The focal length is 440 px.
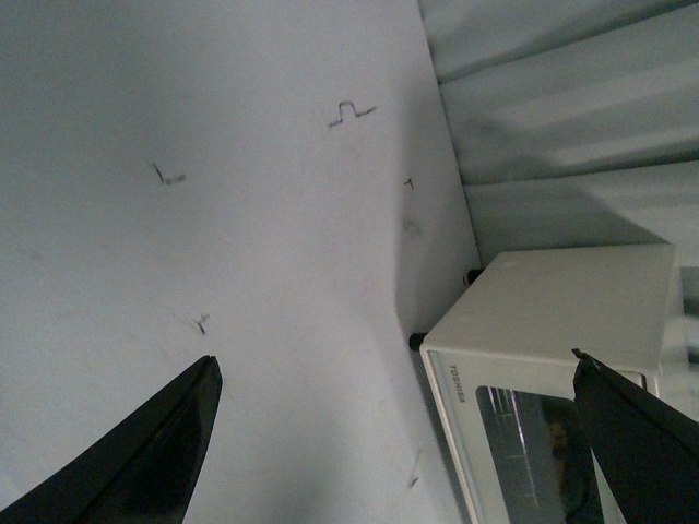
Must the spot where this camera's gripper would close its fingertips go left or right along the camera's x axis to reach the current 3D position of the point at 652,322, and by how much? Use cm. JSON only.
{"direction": "right", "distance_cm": 21.1}

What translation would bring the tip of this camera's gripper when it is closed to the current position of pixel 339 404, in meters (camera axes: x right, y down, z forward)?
(-0.017, 0.088, 0.247)

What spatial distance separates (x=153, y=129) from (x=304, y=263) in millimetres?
136

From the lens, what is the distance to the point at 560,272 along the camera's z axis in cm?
42.6

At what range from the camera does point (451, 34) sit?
0.453 metres

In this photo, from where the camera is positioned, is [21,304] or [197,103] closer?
[21,304]

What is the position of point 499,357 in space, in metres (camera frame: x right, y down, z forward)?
(0.117, 0.070, 0.339)

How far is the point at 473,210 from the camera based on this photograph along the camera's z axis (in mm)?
527

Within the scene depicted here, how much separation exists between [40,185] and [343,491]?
0.300 m

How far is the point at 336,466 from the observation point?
0.347 m

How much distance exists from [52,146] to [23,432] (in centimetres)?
13.0

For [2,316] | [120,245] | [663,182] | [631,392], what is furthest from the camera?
[663,182]

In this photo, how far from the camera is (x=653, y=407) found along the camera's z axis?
0.257ft

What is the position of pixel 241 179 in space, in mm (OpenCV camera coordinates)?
(-71, -58, 286)

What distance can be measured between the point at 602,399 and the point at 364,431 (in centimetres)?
30.7

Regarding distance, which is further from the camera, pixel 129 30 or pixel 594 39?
pixel 594 39

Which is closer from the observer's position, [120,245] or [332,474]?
[120,245]

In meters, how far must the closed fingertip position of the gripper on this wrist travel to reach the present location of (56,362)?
0.177

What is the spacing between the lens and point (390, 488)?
1.300ft

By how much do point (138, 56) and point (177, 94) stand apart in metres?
0.027

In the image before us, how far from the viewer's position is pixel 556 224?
0.466 m

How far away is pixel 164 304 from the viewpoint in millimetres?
243

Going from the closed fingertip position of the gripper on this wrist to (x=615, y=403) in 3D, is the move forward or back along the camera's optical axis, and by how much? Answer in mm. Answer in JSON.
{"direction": "back", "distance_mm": 18}

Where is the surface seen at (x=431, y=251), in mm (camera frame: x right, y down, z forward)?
(87, -18, 462)

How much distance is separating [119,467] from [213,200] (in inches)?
8.76

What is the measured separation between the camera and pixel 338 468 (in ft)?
1.141

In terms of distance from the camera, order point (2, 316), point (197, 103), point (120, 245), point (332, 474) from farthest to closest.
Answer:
point (332, 474)
point (197, 103)
point (120, 245)
point (2, 316)
